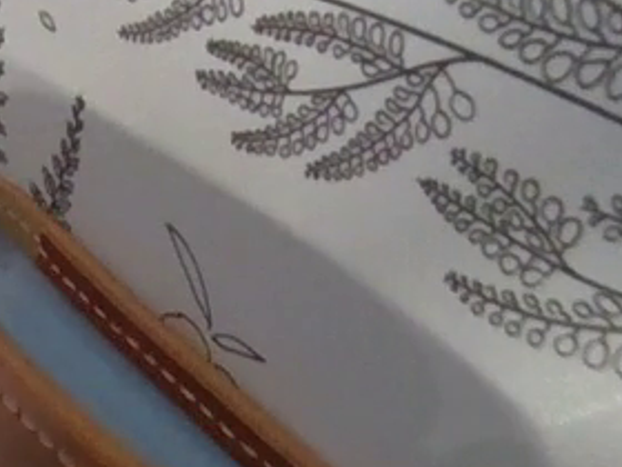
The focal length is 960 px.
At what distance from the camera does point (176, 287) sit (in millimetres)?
104

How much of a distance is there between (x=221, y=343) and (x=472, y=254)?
0.104 ft

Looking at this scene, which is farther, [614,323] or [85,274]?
[85,274]

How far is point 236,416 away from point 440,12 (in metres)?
0.044

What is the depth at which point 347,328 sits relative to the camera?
90 millimetres

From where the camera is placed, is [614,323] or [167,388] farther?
[167,388]

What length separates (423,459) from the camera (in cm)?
8.7

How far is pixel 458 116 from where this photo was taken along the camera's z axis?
78 millimetres

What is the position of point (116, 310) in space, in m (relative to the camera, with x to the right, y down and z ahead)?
(-0.022, 0.009, 0.106)

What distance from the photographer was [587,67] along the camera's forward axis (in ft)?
0.235

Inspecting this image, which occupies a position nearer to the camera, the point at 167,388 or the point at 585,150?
the point at 585,150

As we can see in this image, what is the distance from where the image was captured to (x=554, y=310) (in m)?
0.077

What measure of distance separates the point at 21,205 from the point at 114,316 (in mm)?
21

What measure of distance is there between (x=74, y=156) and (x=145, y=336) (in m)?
0.024

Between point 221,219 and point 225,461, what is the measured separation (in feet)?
0.080

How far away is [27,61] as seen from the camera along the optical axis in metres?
0.112

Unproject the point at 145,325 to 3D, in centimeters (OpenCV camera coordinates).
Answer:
(-1.8, 1.0, 10.5)

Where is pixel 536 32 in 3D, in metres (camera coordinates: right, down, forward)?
(0.015, -0.014, 0.073)

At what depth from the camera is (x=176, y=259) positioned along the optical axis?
10.3 centimetres

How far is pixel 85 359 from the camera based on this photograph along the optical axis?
99mm
